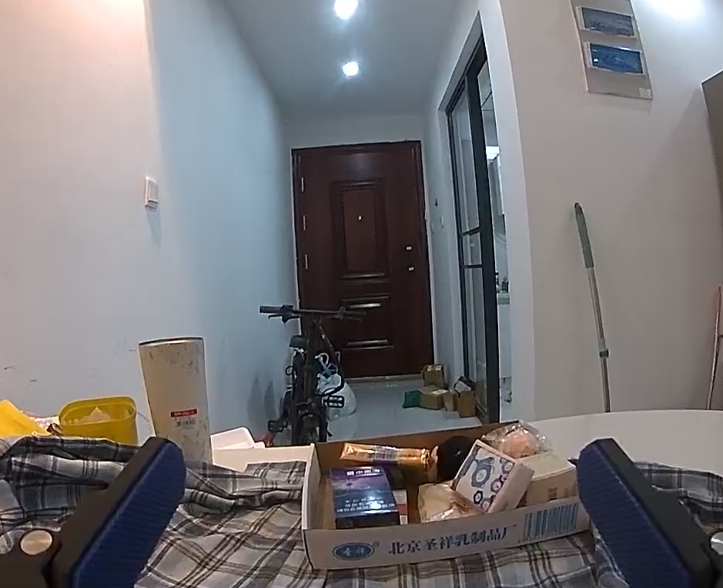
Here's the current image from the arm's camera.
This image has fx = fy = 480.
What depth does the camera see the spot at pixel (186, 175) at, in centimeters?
171.7 centimeters.
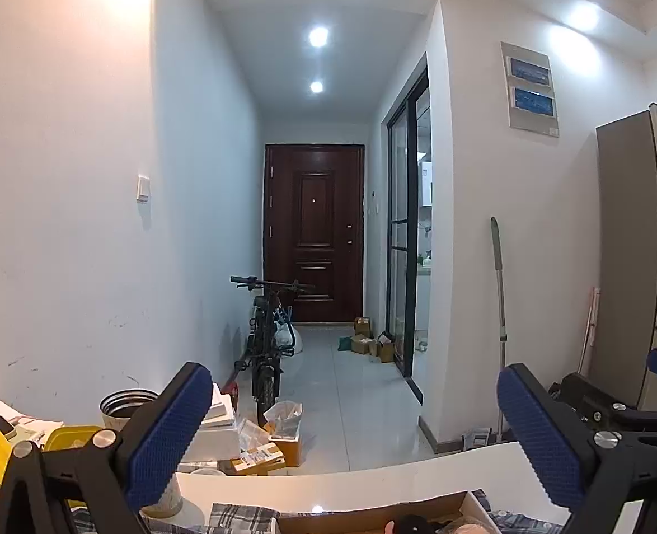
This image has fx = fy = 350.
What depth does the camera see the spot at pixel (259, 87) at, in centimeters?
286.7 centimeters.
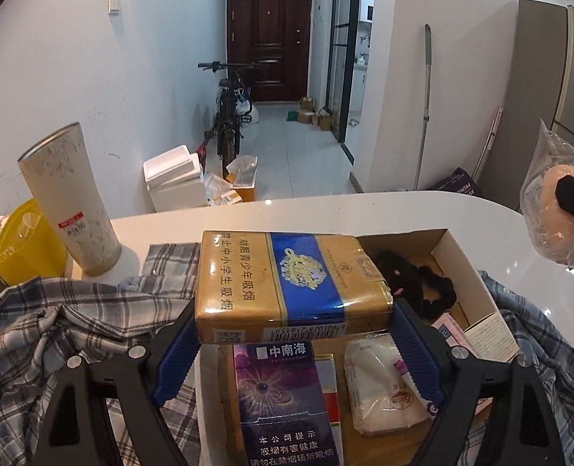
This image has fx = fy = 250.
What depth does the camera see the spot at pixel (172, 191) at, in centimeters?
113.7 centimeters.
